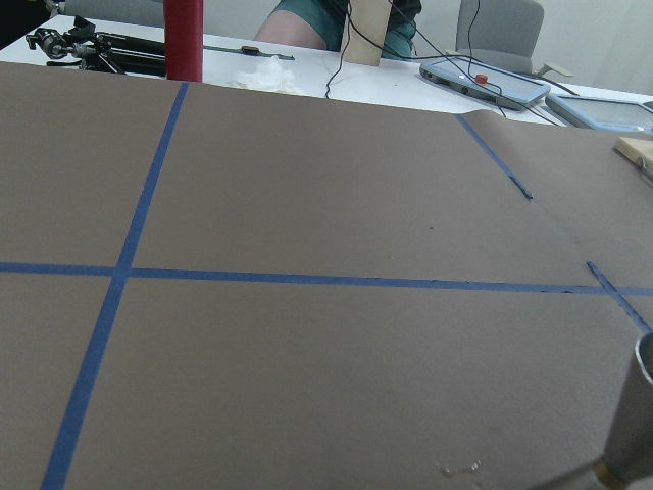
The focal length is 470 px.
Question: Depth of the point at (46, 352) from the viewer (m)?
Answer: 0.275

Question: Could you estimate how far the point at (339, 187) is from the camera (m)?
Answer: 0.487

Question: Find the distance between the point at (339, 187) and the point at (479, 17). [m]
Answer: 2.047

